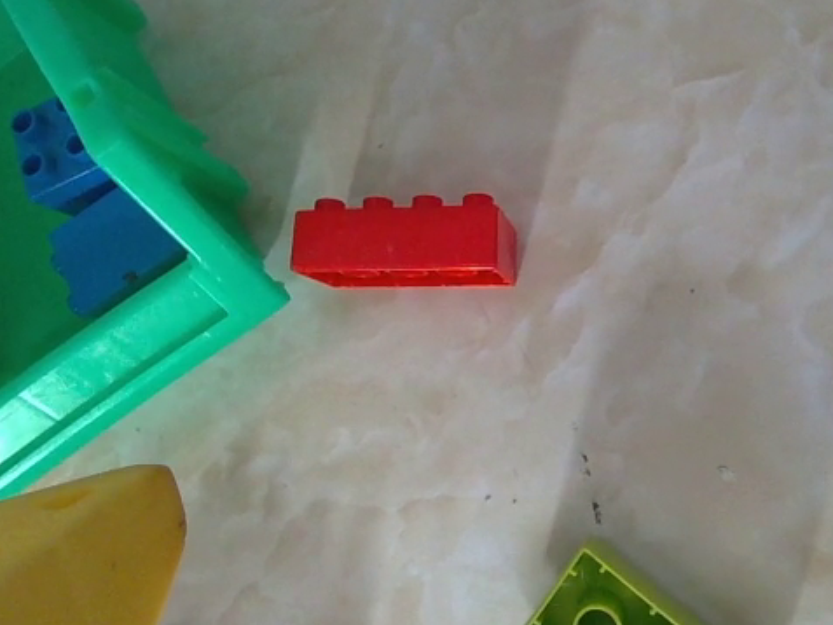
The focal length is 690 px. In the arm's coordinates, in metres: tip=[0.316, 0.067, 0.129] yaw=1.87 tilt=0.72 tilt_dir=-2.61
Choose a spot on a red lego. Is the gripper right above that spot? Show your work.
Red lego: pixel (430, 243)
Where the gripper would land: (598, 452)
Offset right in the picture ≈ -0.044 m
Offset up in the picture ≈ 0.060 m
Picture right, in the arm's axes = (cos(yaw), sin(yaw)) = (cos(1.87), sin(1.87)) = (-0.295, 0.956)
Picture up, in the arm's axes = (-sin(yaw), cos(yaw)) = (-0.956, -0.295)
Move = offset right * picture right + offset up * picture up = -0.044 * (-0.295, 0.956) + 0.060 * (-0.956, -0.295) = (-0.044, -0.060) m
Goal = tip + move = (0.316, 0.067) + (-0.044, -0.060) = (0.272, 0.007) m
Distance to move = sqrt((-0.044)^2 + (-0.060)^2) = 0.074 m
Lined up (within 0.02 m)? 0.074 >= 0.02, so no
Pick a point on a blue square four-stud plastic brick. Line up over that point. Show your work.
Blue square four-stud plastic brick: pixel (65, 180)
Where the gripper would land: (598, 452)
Offset right in the picture ≈ -0.160 m
Offset up in the picture ≈ 0.083 m
Picture right, in the arm's axes = (cos(yaw), sin(yaw)) = (cos(1.87), sin(1.87)) = (-0.295, 0.956)
Picture up, in the arm's axes = (-sin(yaw), cos(yaw)) = (-0.956, -0.295)
Move = offset right * picture right + offset up * picture up = -0.160 * (-0.295, 0.956) + 0.083 * (-0.956, -0.295) = (-0.032, -0.177) m
Goal = tip + move = (0.316, 0.067) + (-0.032, -0.177) = (0.284, -0.110) m
Distance to move = sqrt((-0.032)^2 + (-0.177)^2) = 0.180 m
Lined up already (within 0.02 m)? 0.180 >= 0.02, so no
